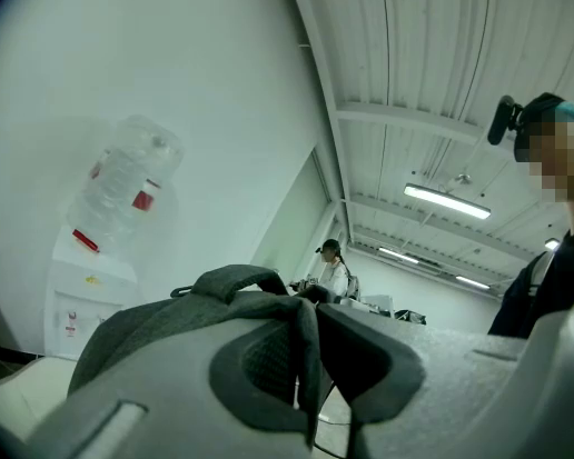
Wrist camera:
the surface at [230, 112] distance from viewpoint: 0.89m
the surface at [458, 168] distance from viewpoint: 1.33m
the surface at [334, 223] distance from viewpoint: 4.13m
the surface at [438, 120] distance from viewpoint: 1.00m
